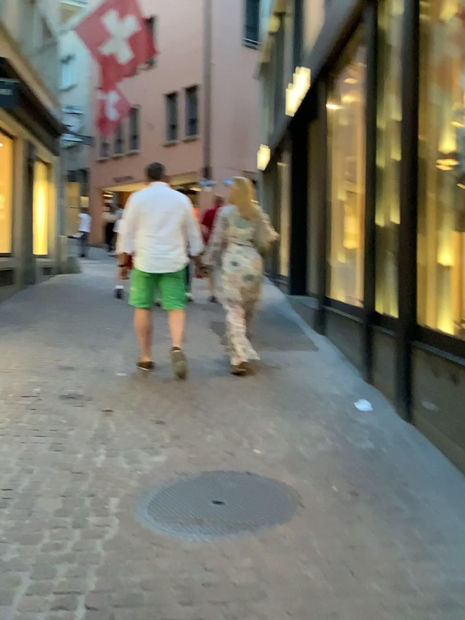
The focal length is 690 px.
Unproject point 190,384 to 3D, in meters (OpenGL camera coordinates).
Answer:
(-0.31, -0.53, -4.99)

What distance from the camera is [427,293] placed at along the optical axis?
4205mm

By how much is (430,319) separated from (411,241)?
49 centimetres

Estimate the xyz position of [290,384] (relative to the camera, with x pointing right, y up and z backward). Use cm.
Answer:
(41, -52, -491)

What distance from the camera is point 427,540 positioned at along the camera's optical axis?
2.69 metres

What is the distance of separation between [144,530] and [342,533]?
79cm

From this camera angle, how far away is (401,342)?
4.30 meters

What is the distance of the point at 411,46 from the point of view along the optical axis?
424 cm

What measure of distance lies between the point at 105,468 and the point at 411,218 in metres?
2.32

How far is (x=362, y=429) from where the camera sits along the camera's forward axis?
157 inches

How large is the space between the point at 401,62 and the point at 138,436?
2791 millimetres

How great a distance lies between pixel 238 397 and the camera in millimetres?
4658

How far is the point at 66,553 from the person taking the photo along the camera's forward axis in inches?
105

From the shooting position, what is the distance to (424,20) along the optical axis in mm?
4194

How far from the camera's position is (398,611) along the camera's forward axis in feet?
7.37

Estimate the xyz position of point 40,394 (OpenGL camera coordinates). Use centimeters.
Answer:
(-130, -57, -472)
